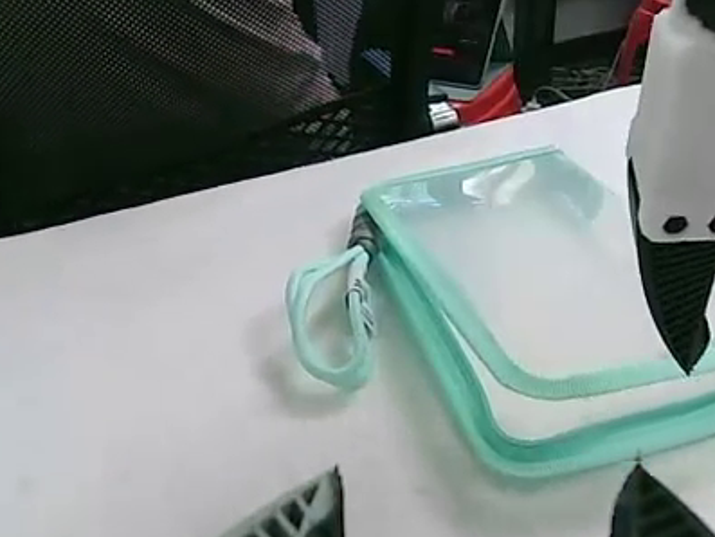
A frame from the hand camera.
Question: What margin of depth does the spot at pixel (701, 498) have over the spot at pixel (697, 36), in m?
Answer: 0.098

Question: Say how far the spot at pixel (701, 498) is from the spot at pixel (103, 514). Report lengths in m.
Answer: 0.212

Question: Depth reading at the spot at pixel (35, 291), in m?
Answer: 0.431

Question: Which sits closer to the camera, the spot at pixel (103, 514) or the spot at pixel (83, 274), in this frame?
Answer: spot at pixel (103, 514)

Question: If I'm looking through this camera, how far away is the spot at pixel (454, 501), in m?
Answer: 0.276

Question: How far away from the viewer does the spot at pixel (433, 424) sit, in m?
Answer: 0.307

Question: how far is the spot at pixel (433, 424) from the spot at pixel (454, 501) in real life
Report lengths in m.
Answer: 0.038

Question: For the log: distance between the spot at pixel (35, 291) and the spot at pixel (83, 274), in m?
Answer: 0.025

